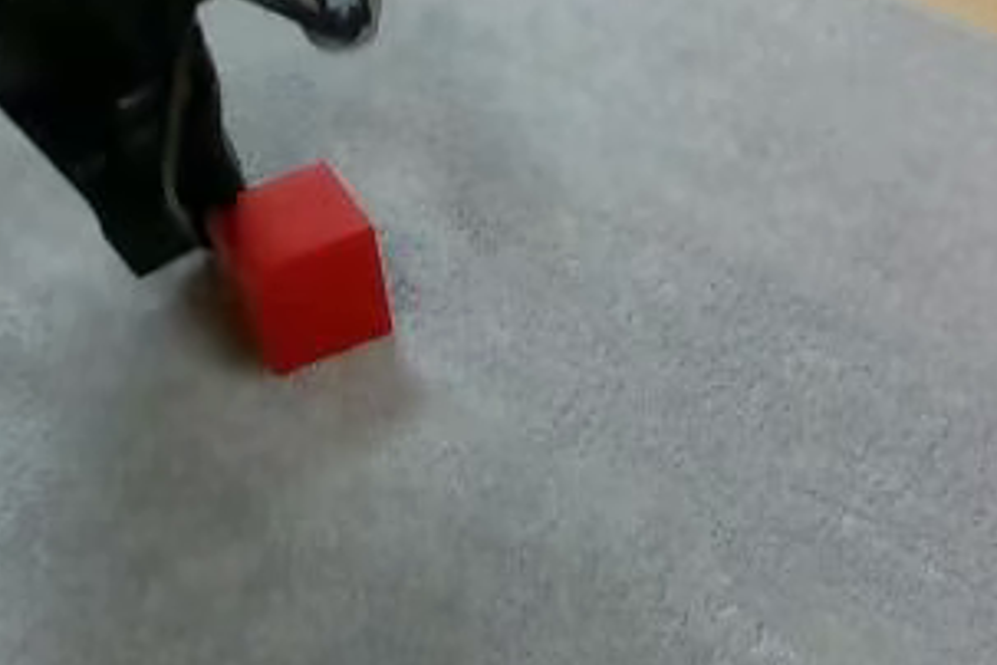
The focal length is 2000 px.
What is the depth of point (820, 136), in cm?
64.2
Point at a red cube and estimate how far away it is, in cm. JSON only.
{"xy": [304, 265], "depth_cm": 57.4}
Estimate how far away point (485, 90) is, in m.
0.681
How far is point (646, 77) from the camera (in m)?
0.674
